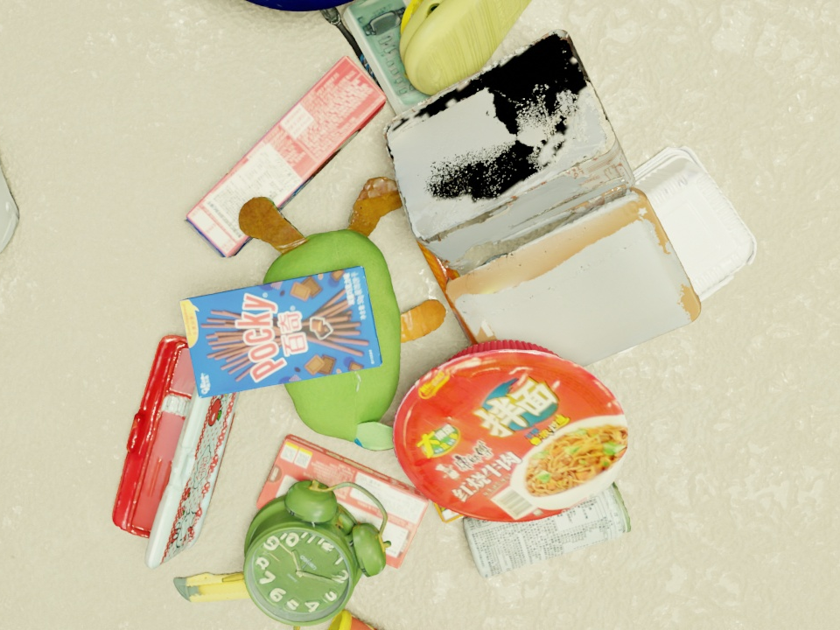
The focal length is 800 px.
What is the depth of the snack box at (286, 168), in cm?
73.8
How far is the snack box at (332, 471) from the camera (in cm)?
77.8
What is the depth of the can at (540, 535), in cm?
75.7
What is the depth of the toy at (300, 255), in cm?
72.9
